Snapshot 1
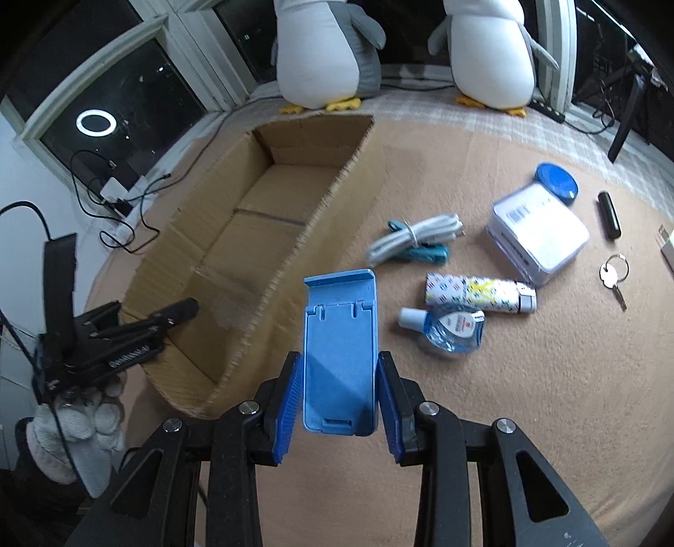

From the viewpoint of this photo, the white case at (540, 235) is 0.14m away.
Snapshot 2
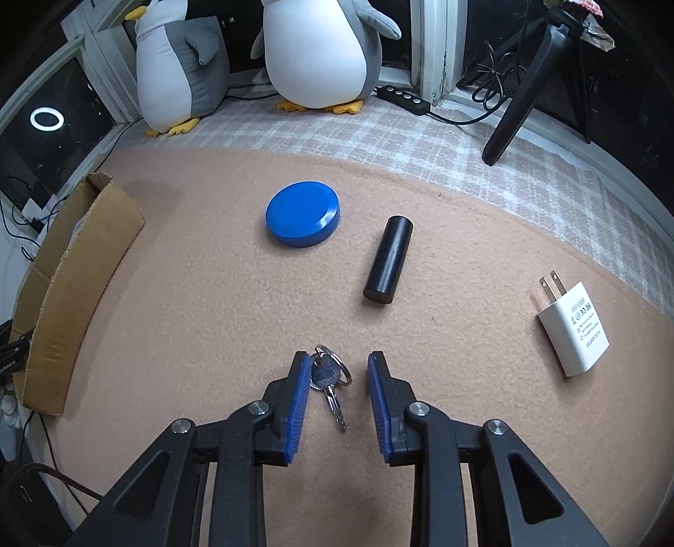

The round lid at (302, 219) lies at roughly 0.16m from the camera.
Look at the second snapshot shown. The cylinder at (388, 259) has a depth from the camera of 0.14m.
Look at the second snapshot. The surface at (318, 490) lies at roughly 0.11m from the camera.
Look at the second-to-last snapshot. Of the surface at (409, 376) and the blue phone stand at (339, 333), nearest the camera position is the blue phone stand at (339, 333).
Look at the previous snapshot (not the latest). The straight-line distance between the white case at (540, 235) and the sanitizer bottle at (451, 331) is 0.10m.
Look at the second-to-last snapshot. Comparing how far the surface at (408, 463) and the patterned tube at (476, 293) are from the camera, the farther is the patterned tube at (476, 293).
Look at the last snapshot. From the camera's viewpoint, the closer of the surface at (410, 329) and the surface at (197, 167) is the surface at (410, 329).
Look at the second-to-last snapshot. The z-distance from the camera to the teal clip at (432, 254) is 0.18m.
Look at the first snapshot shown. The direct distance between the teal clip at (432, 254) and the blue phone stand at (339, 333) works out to 0.10m.
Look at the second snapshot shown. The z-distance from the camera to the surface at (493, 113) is 0.21m.
